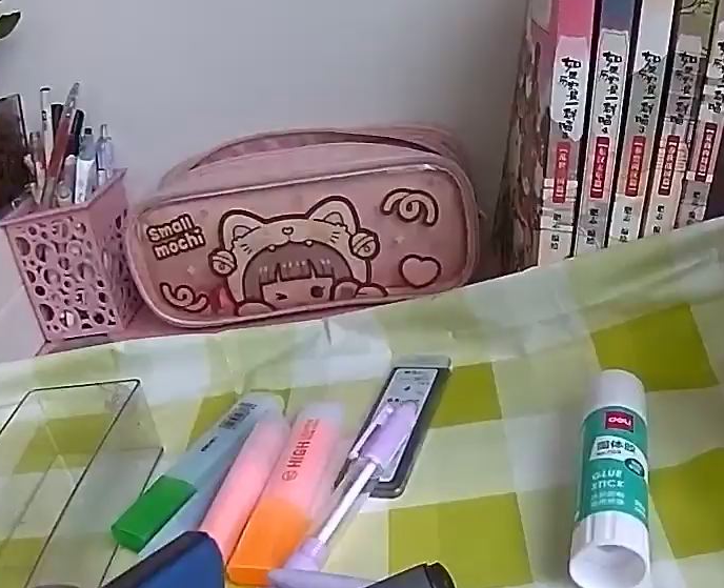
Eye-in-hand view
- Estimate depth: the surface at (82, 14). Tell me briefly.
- The camera is separated from the surface at (82, 14) by 51.4 centimetres.
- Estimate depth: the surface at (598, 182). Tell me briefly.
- The camera is separated from the surface at (598, 182) by 37.4 centimetres.
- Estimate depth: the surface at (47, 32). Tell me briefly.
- The camera is separated from the surface at (47, 32) by 51.9 centimetres.
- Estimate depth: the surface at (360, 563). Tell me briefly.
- The camera is separated from the surface at (360, 563) by 30.6 centimetres.
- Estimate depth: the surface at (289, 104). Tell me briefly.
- The camera is separated from the surface at (289, 104) by 53.8 centimetres.
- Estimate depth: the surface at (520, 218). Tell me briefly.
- The camera is separated from the surface at (520, 218) by 45.6 centimetres.
